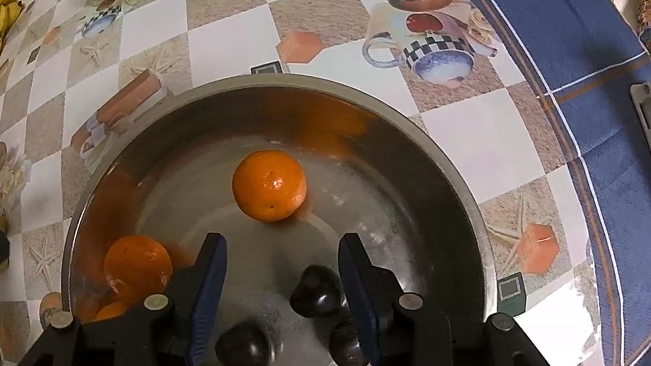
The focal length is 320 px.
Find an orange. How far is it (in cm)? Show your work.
Pixel: (268, 183)
Opposite edges: (233, 193), (304, 178)
Size in the image = √((304 − 233)² + (193 − 178)²) = 73 px
Physical size ≈ 3.5 cm
Depth = focal length × physical size / size in the image = 320 × 3.5 / 73 = 15.3 cm
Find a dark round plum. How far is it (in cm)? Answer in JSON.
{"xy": [317, 294], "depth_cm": 13.8}
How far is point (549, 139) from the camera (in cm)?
15.0
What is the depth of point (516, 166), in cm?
15.1
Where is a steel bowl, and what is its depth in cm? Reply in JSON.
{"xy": [381, 181], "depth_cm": 16.2}
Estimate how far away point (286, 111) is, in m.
0.171
